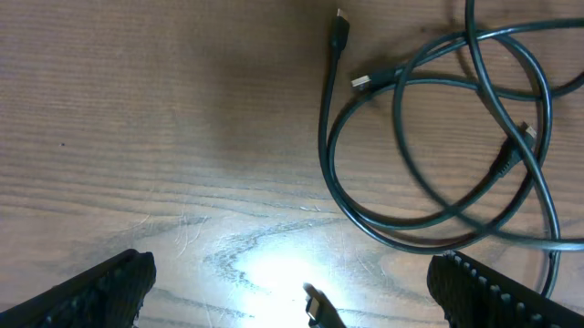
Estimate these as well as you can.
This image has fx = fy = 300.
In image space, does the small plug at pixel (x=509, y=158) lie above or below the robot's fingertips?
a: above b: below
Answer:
a: above
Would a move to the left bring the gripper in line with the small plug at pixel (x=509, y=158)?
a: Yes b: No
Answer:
b: No
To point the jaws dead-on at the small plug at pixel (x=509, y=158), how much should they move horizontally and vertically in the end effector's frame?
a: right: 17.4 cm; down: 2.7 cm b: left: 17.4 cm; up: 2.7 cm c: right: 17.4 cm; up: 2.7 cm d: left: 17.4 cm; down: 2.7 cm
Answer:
a: right: 17.4 cm; down: 2.7 cm
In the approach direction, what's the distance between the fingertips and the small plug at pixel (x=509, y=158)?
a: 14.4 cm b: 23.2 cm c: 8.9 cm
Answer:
a: 14.4 cm
